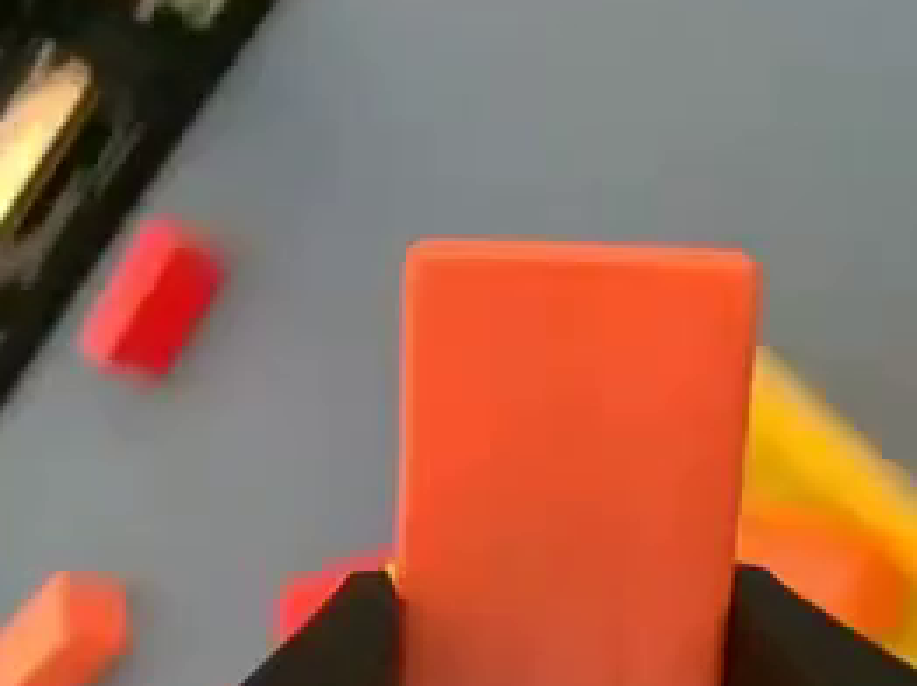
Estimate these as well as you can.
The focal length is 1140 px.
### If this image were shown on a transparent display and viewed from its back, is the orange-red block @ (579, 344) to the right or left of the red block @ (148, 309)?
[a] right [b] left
b

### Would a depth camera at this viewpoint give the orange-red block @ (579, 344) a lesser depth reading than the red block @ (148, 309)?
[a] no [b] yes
b

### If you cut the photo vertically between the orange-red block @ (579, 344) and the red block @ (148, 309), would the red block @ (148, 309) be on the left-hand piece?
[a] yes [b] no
a

